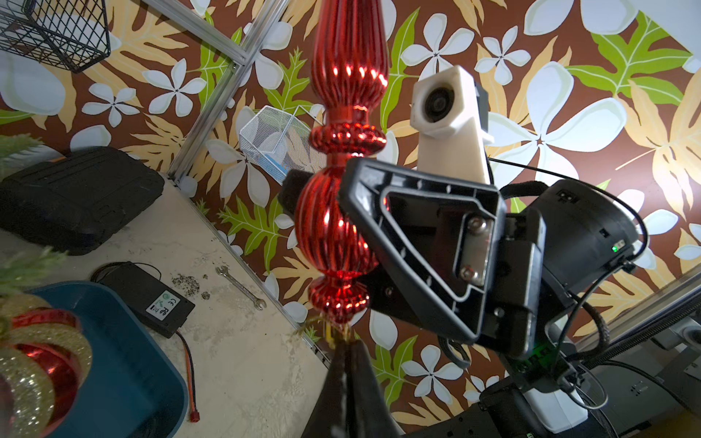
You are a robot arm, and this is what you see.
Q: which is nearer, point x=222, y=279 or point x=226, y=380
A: Point x=226, y=380.
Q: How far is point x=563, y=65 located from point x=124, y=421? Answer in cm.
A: 90.6 centimeters.
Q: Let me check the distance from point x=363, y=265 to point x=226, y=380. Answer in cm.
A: 50.7 centimeters.
